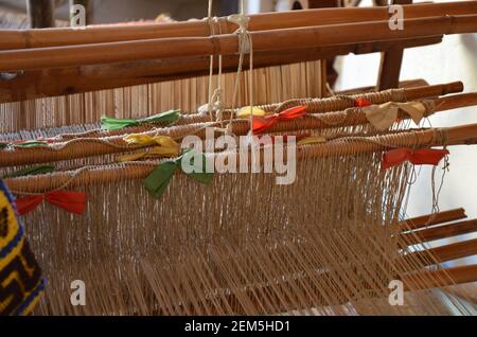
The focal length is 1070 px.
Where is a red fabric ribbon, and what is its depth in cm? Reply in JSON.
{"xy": [55, 199], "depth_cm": 139.3}
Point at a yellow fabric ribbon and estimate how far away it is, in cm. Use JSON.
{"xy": [155, 152], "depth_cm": 147.7}
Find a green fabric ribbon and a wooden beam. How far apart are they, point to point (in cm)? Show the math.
Green fabric ribbon: at (133, 123), depth ≈ 161.8 cm
Wooden beam: at (434, 219), depth ≈ 179.4 cm
Offset in the image plane ≈ 50.9 cm
Depth offset = 179.4 − 161.8 = 17.6 cm
Straight-line distance = √(offset in the image plane² + depth offset²) = √(50.9² + 17.6²) = 53.9 cm
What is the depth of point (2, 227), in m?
1.232
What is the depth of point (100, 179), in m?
1.416
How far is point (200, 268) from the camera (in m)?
1.501
